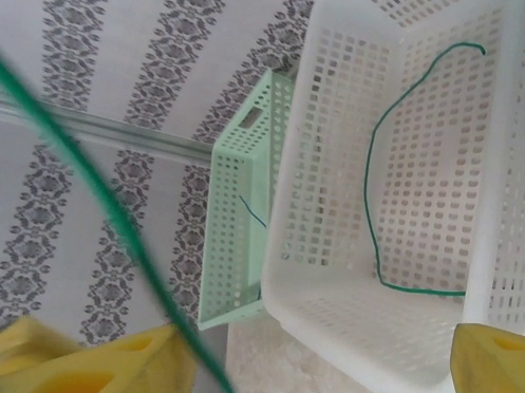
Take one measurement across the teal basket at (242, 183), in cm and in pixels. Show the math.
Physical size: about 34.5 cm
Edge pixels: (225, 322), (258, 83)
Size in the image = sqrt((258 - 225)^2 + (322 - 83)^2) = 241 px
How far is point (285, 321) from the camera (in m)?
0.36
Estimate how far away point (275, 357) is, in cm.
58.5
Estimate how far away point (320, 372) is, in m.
0.48
